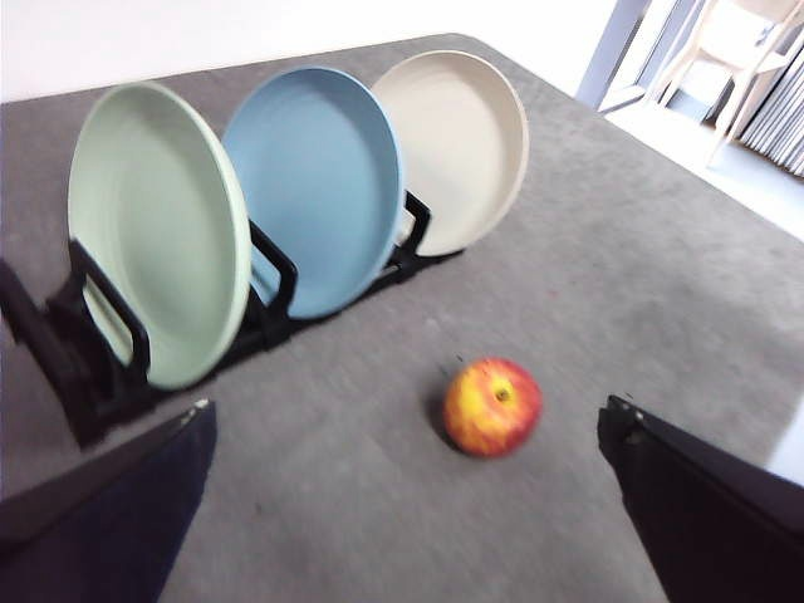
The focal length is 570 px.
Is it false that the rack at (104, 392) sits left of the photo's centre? no
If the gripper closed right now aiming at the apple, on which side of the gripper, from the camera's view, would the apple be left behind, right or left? right
